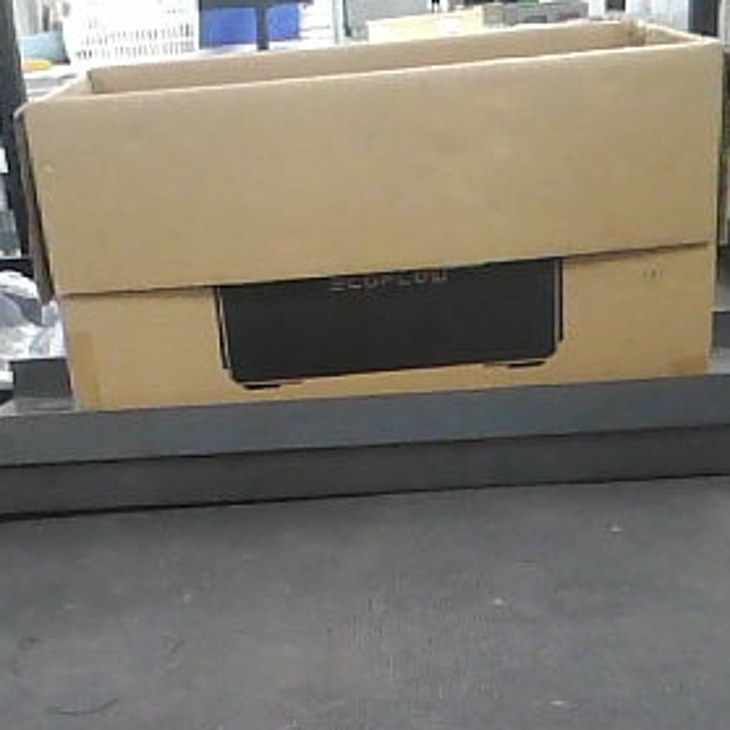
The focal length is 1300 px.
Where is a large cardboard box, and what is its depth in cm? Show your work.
Location: (459, 213)
Endpoints: (48, 241), (716, 192)
Size in the image = sqrt((716 - 48)^2 + (241 - 192)^2) = 670 px
Real size ≈ 45.1 cm
Distance from the camera = focal length * real size / size in the image = 1300 * 45.1 / 670 = 87.5 cm
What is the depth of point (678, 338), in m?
0.925
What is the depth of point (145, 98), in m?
0.852
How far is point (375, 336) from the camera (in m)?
0.920
